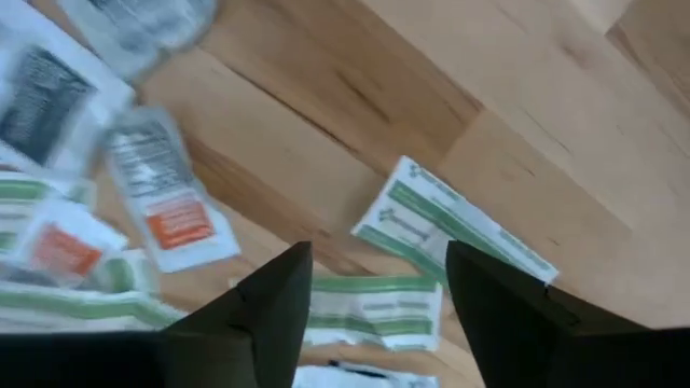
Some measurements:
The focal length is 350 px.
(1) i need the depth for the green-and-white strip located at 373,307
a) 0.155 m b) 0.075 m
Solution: a
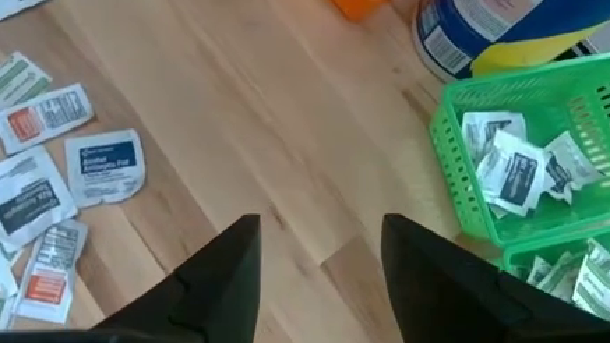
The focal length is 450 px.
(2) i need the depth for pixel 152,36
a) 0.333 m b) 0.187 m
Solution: a
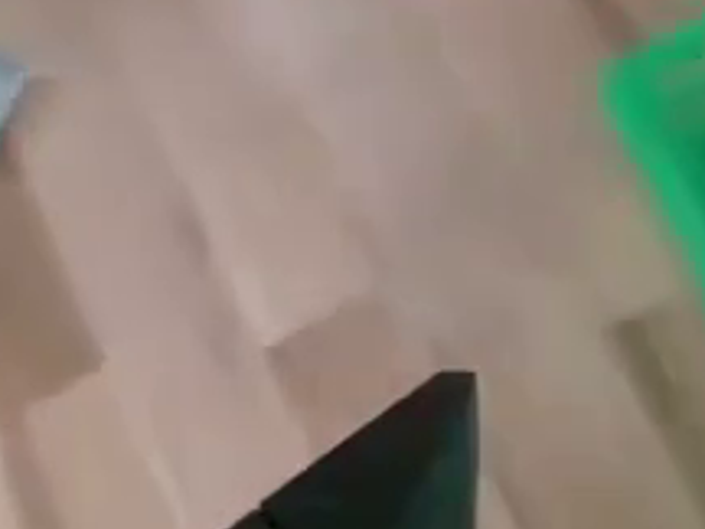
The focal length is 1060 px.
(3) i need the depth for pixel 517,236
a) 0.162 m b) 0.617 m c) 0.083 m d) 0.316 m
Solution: d
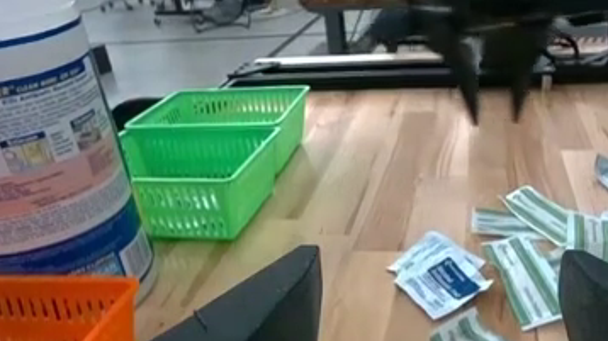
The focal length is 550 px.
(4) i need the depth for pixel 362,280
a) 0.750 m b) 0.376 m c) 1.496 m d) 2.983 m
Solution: b
